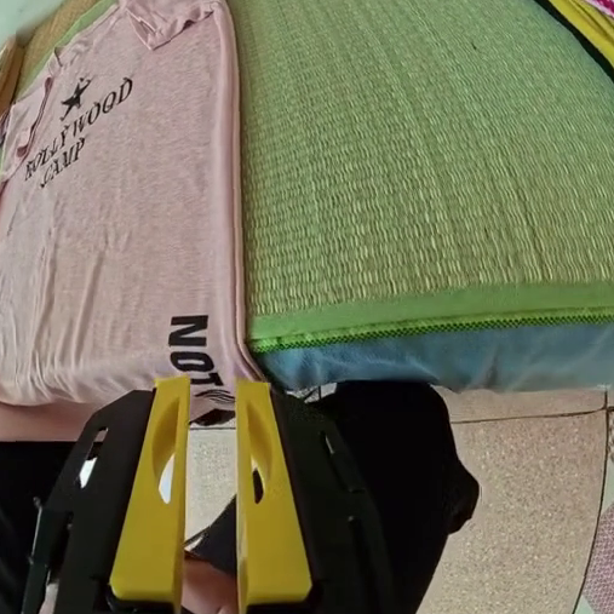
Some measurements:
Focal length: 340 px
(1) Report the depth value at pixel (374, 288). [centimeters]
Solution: Maybe 20.2 cm.
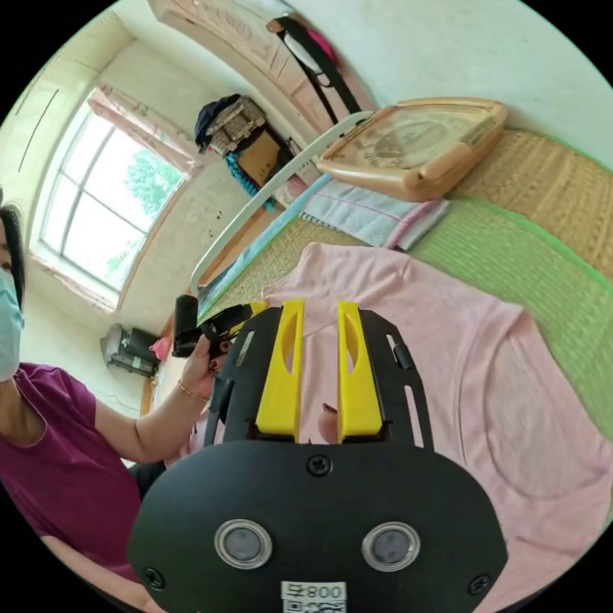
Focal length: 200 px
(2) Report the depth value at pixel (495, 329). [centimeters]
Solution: Maybe 16.0 cm.
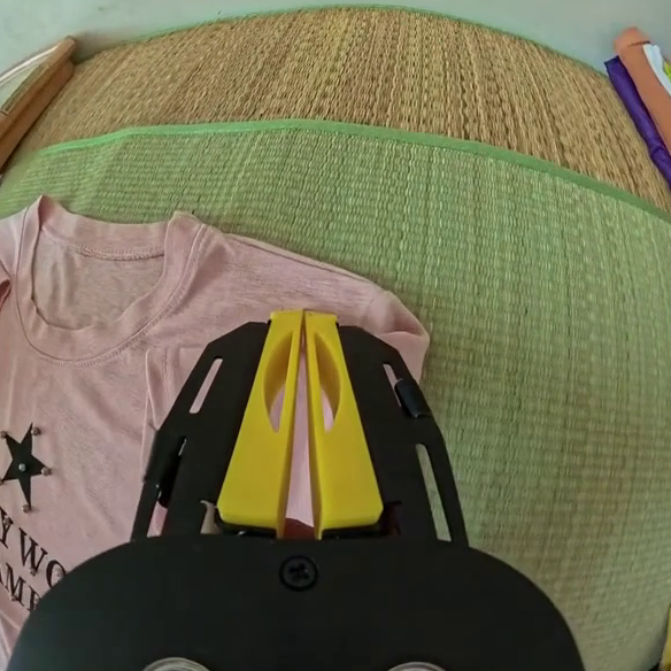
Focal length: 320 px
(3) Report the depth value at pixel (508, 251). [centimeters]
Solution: Maybe 19.1 cm.
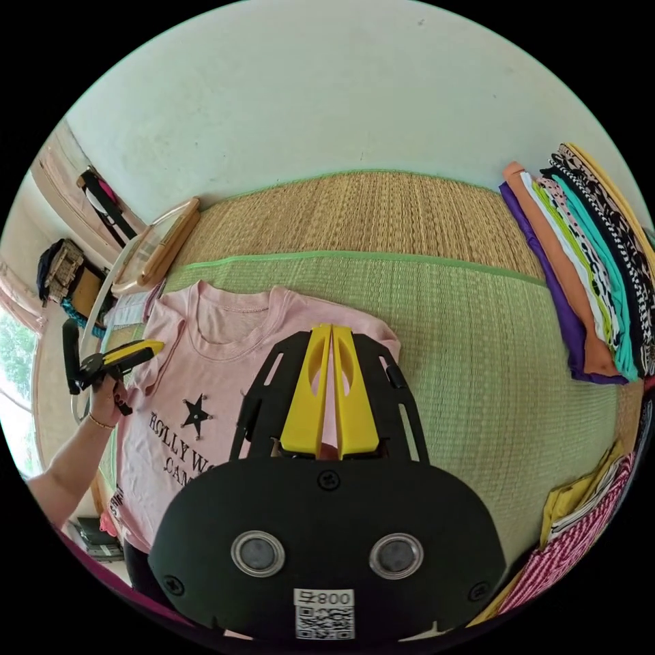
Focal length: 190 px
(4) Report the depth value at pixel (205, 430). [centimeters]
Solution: Maybe 24.2 cm.
